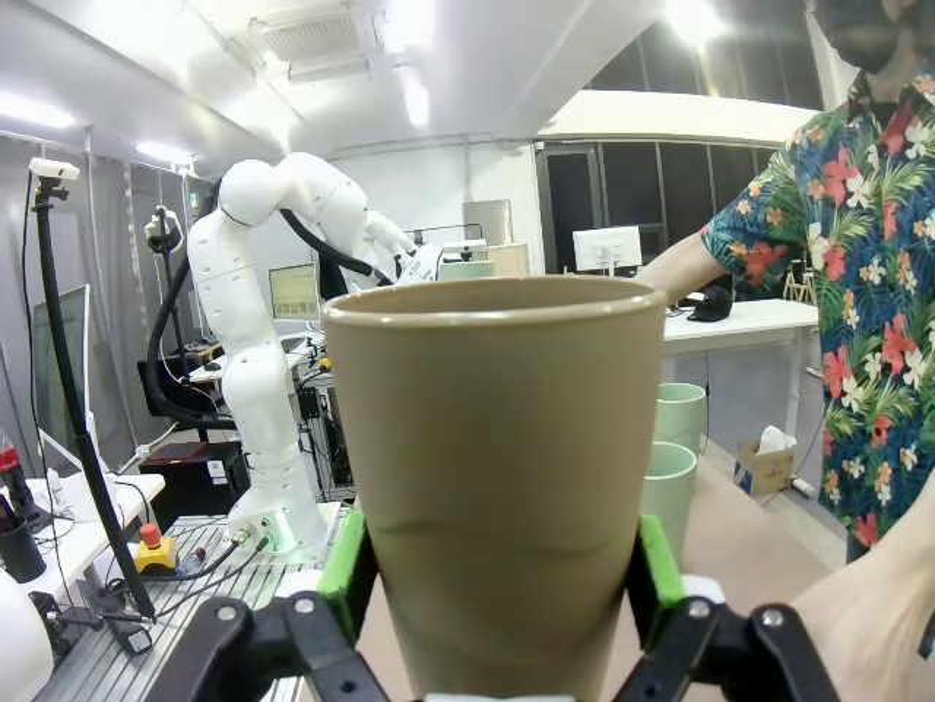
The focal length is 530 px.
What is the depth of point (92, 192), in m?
3.145
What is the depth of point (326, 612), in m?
0.094
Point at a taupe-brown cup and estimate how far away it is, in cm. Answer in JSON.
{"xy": [498, 395], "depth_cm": 8.3}
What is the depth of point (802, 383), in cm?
345.6
